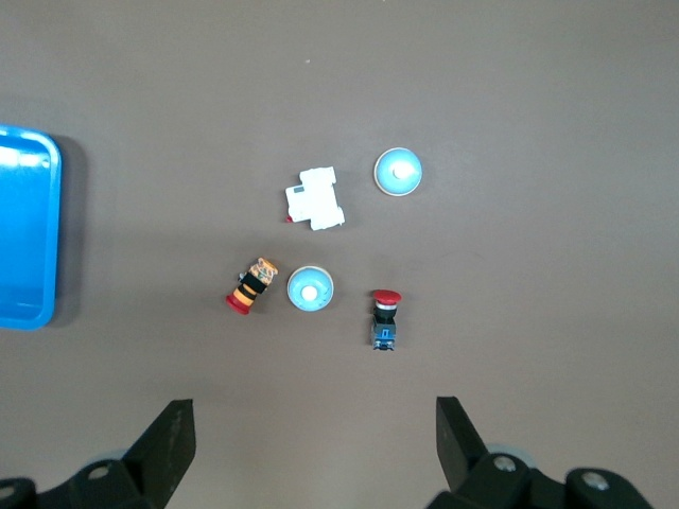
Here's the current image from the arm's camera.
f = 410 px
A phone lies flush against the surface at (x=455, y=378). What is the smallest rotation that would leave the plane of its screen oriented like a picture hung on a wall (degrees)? 90
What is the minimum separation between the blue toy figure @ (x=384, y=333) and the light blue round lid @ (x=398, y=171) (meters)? 0.13
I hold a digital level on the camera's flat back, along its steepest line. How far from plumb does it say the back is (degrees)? 82
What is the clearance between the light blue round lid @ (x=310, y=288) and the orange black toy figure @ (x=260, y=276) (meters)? 0.02
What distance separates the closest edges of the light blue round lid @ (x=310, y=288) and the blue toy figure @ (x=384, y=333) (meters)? 0.06
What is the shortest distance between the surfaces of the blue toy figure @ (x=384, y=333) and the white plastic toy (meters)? 0.11
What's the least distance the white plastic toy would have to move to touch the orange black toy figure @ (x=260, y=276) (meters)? 0.06
